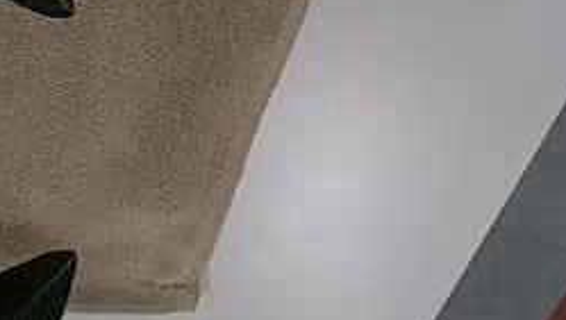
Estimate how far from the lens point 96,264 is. 24.7 cm
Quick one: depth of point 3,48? 18.8 cm
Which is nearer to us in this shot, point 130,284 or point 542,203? point 130,284
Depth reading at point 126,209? 24.0 cm
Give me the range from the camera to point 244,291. 29.2 cm
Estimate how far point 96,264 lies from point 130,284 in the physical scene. 2.3 cm
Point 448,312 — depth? 163.8 cm
